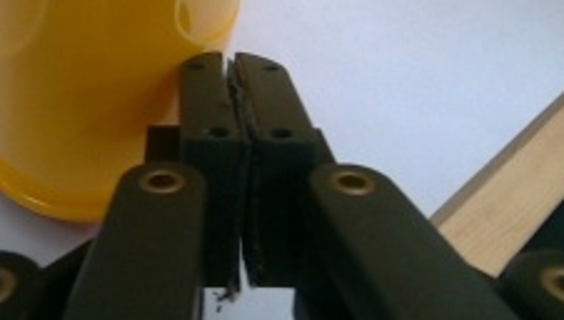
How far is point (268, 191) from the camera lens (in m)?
0.087

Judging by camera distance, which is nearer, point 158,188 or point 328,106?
point 158,188

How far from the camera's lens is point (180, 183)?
7.6 centimetres

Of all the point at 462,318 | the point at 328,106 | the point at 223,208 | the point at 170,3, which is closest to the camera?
the point at 462,318

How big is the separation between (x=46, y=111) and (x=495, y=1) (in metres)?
0.192

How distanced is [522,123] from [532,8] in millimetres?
65

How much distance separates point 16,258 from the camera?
0.201 feet

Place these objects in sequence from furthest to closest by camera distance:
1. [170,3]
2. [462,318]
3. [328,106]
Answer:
[328,106] → [170,3] → [462,318]

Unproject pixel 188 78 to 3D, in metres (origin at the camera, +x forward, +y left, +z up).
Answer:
(0.101, 0.018, 0.015)

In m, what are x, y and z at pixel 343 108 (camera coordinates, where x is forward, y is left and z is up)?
(0.179, -0.019, 0.017)

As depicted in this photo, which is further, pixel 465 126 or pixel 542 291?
pixel 465 126

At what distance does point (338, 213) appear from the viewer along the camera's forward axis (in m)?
0.073

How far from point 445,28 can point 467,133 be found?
0.047 meters

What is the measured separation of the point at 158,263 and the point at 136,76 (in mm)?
57

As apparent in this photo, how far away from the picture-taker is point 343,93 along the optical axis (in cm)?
18.2

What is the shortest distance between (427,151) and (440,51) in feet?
0.151

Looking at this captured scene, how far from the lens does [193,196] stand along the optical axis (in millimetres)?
73

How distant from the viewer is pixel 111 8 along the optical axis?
9.9 centimetres

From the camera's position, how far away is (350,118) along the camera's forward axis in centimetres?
17.8

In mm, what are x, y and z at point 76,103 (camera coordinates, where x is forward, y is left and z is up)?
(114, 45, 12)

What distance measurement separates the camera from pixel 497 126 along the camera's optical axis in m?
0.199

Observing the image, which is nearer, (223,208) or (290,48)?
(223,208)

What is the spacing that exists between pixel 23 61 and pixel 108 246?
58 mm
